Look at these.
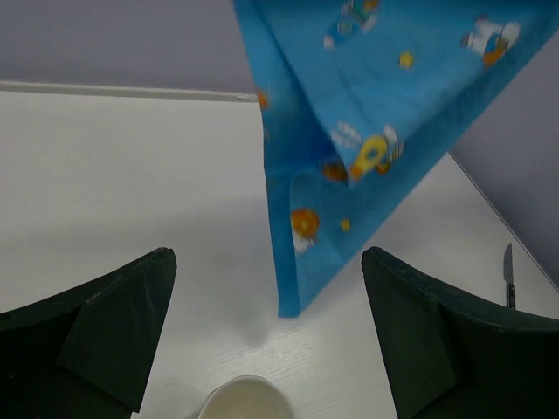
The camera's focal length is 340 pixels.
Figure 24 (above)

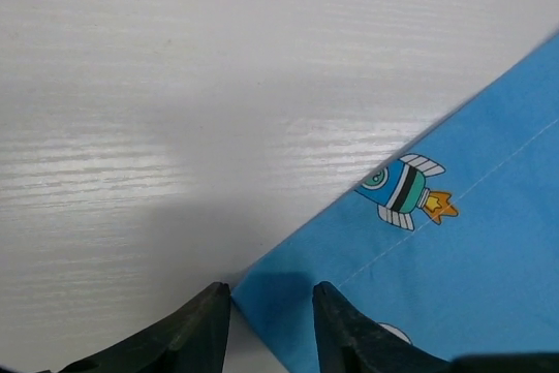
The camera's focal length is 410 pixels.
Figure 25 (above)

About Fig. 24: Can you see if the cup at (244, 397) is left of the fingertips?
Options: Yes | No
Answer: Yes
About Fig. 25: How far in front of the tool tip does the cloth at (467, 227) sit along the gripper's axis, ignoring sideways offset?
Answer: 0.7 inches
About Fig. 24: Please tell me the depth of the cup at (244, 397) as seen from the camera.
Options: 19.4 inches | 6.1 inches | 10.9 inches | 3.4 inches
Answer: 10.9 inches
